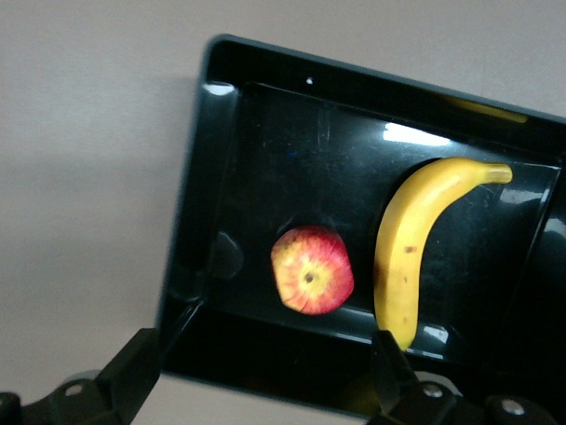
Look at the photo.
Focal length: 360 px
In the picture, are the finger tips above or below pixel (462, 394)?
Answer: Above
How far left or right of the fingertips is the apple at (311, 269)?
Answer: Right 2.8 cm
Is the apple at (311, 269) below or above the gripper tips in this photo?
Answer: Above
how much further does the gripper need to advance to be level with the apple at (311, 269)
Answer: Around 11.6 cm
